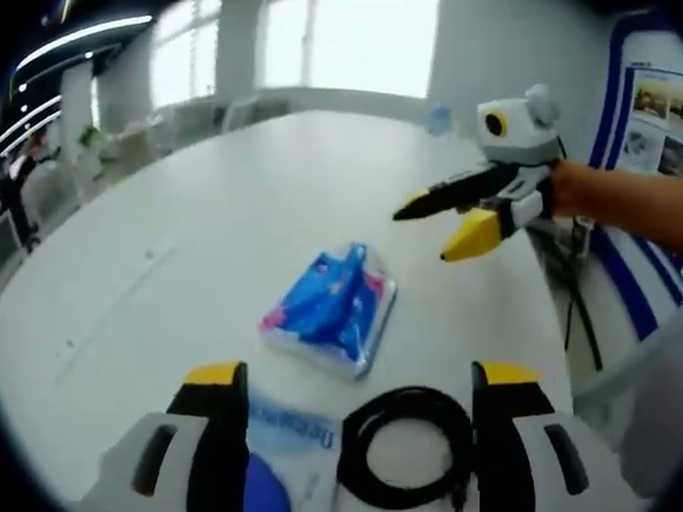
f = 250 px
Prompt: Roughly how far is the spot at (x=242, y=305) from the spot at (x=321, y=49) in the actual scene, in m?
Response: approx. 2.491 meters

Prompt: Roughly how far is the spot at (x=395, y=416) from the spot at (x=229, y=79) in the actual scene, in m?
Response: approx. 3.194 meters

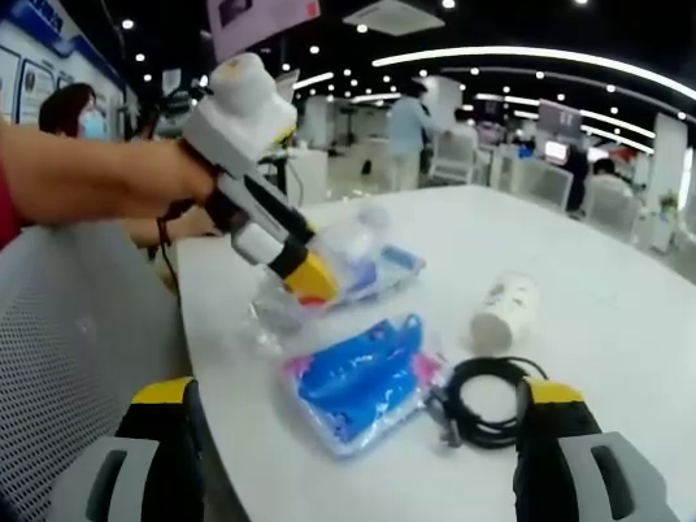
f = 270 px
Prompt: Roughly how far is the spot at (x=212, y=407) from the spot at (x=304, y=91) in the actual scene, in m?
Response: approx. 5.674 meters

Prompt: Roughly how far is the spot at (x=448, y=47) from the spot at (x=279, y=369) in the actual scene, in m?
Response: approx. 4.951 meters

